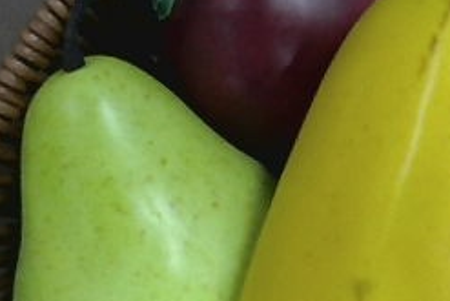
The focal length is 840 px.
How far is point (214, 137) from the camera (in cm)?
19.2
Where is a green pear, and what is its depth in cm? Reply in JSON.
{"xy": [143, 212], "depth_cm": 17.7}
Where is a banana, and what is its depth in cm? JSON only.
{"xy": [357, 285], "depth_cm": 15.4}
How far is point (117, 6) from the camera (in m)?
0.20
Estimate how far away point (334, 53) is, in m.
0.19
